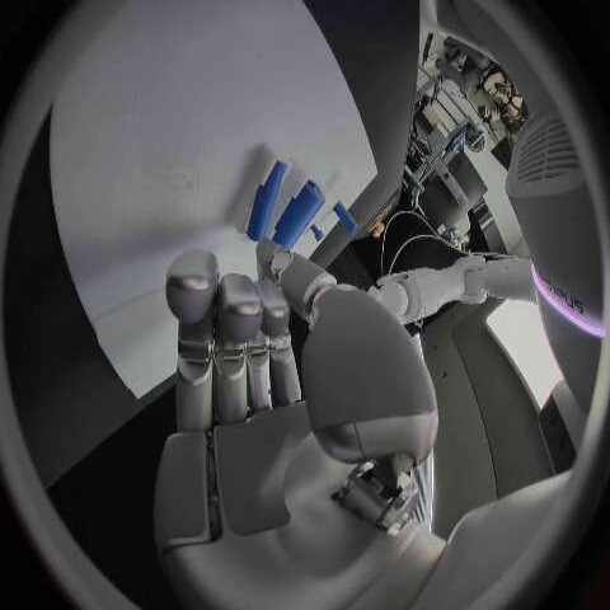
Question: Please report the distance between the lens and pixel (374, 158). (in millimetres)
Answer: approx. 233 millimetres

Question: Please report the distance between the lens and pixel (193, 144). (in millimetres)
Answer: approx. 64 millimetres

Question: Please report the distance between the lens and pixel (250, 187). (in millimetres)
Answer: approx. 120 millimetres

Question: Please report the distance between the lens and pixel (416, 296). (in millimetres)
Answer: approx. 398 millimetres

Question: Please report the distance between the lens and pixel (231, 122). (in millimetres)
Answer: approx. 69 millimetres

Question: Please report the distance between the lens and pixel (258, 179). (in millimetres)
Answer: approx. 119 millimetres

